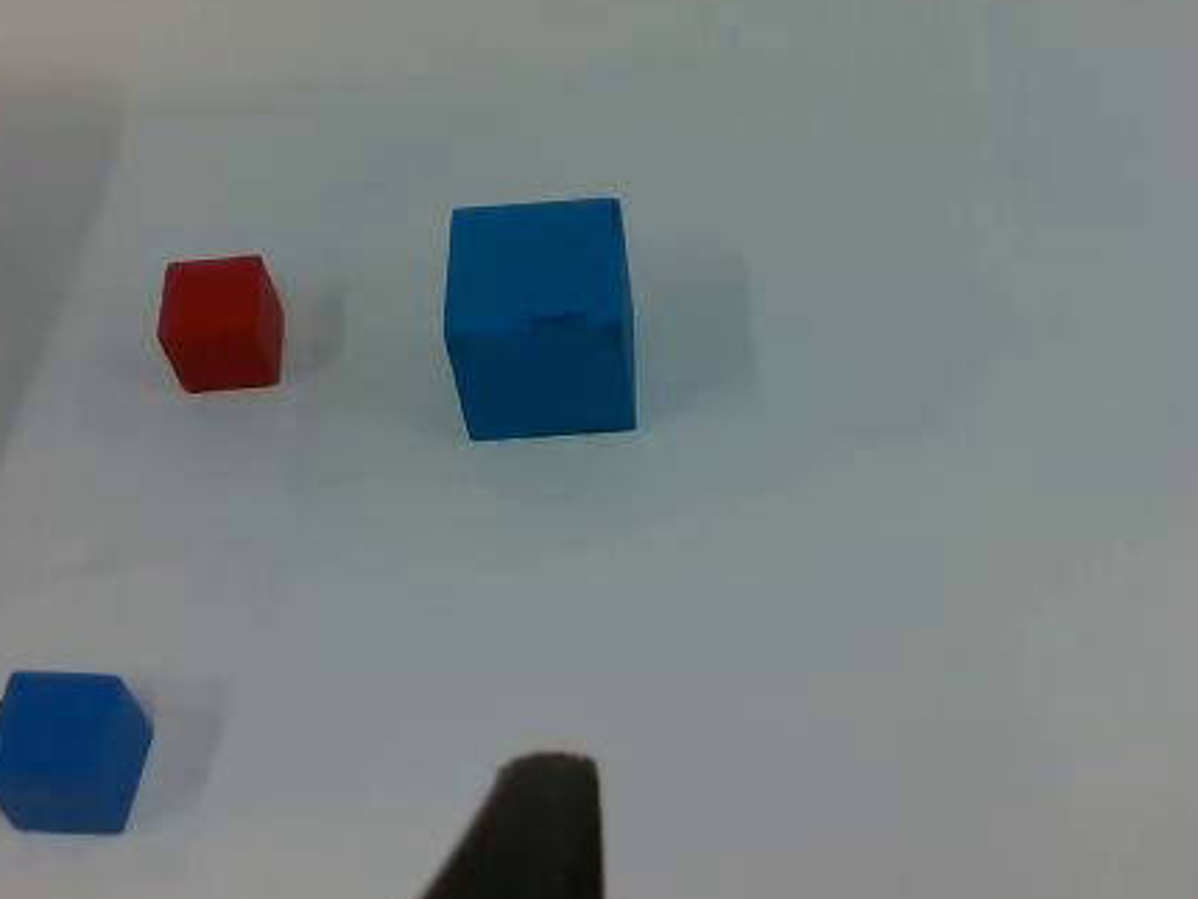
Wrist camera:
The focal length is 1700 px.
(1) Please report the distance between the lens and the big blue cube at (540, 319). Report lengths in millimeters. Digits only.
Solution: 464
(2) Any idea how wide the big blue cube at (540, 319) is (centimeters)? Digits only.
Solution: 5.2
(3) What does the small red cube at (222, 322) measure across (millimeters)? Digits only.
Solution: 37
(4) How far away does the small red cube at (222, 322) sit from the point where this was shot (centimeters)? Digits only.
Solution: 50.1
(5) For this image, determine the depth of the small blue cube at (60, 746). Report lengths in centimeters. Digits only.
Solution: 41.3
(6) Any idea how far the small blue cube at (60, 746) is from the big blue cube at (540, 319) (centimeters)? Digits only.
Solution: 16.2
